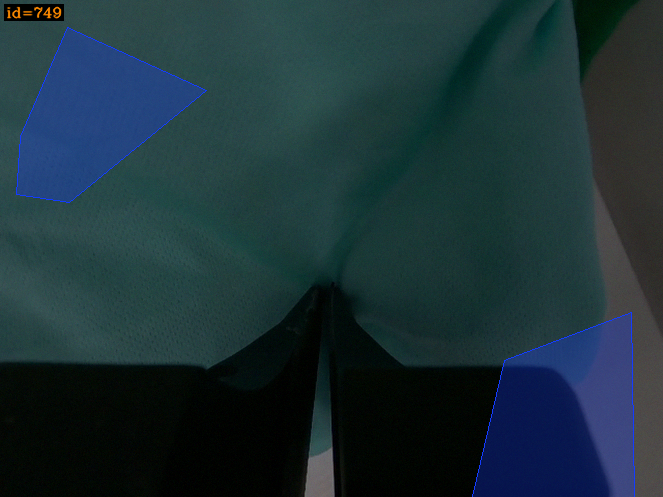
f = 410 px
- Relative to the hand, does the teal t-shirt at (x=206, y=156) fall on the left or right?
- Left.
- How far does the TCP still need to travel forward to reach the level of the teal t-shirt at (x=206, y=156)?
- 3.3 centimeters.
